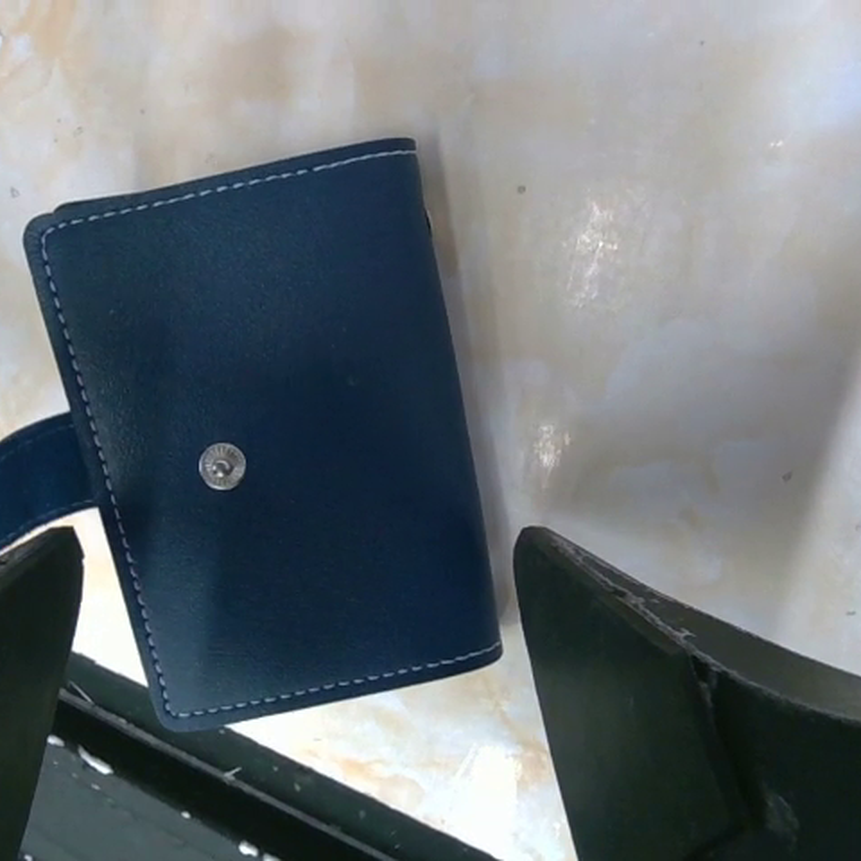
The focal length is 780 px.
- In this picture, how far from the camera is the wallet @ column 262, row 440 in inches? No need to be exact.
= 6
